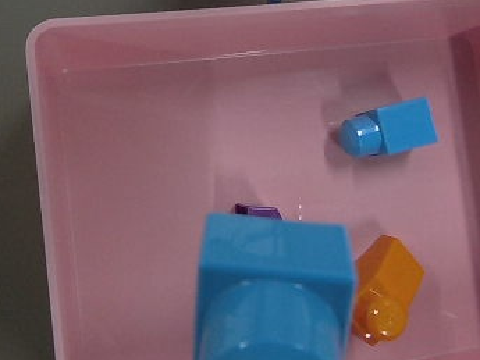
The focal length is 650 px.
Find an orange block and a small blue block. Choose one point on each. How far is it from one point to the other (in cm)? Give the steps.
Orange block: at (390, 274), depth ≈ 41.4 cm
Small blue block: at (397, 128), depth ≈ 42.5 cm
Gap across the image ≈ 9.3 cm
Depth gap = 42.5 − 41.4 = 1.1 cm
Straight-line distance = √(gap across the image² + depth gap²) = √(9.3² + 1.1²) = 9.4 cm
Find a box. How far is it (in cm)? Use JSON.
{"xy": [174, 117], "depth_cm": 42.7}
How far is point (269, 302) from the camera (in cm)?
14.1
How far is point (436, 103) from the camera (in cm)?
46.8
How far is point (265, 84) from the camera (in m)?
0.443
